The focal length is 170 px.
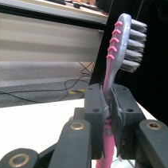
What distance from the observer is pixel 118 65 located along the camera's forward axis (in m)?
0.094

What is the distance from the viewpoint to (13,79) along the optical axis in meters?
1.648

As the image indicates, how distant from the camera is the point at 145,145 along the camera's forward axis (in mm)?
64

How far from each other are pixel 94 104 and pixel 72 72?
1.987 metres

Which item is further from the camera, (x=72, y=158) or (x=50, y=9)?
(x=50, y=9)

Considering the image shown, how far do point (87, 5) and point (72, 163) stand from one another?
6.456 ft

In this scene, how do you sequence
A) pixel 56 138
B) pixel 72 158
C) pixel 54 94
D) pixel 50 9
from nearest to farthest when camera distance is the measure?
1. pixel 72 158
2. pixel 56 138
3. pixel 50 9
4. pixel 54 94

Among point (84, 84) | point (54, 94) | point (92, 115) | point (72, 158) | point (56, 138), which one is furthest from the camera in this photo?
point (84, 84)

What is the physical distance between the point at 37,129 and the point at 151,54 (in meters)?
1.188

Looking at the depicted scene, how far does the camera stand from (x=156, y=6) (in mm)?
1273

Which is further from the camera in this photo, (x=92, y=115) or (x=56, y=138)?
(x=56, y=138)

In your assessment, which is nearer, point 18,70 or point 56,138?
point 56,138

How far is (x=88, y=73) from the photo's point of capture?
220.2 centimetres

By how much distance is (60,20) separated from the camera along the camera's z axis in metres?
1.024

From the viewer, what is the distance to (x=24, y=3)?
1127 mm

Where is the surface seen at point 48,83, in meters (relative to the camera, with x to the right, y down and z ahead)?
(-0.368, -0.008, 1.803)

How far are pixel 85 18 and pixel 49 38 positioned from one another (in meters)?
0.348

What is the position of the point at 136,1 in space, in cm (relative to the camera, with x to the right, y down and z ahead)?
(38.7, -60.9, 126.7)

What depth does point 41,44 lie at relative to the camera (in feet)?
4.933

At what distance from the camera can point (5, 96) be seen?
4.713 ft

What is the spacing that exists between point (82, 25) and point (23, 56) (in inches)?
24.76

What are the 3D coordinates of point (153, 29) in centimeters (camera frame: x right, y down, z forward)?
(53.1, -42.0, 131.0)

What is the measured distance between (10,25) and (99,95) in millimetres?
1373
